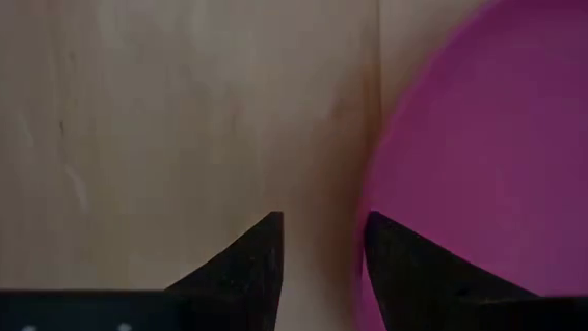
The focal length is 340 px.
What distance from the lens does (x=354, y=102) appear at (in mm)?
130

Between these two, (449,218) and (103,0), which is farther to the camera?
(449,218)

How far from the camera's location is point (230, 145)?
117mm

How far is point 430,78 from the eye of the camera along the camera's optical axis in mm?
124

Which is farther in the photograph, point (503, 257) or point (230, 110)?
point (503, 257)

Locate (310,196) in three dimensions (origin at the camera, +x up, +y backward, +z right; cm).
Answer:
(-1.2, -12.8, 0.6)

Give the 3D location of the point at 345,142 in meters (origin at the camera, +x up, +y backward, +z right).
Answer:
(0.009, -0.130, 0.020)

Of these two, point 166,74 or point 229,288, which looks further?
point 166,74

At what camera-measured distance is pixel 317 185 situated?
5.07 inches

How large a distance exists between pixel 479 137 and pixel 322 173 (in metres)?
0.064

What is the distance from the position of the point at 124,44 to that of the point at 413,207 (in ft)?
0.374

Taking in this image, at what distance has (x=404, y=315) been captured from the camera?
0.075 meters

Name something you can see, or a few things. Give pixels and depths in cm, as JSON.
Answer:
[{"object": "plate", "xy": [504, 158], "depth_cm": 13.4}]

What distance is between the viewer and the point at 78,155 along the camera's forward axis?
104 mm

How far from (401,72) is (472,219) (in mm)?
66

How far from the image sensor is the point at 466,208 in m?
0.133

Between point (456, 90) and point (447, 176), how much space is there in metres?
0.033

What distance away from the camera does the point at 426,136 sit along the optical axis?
12.6cm
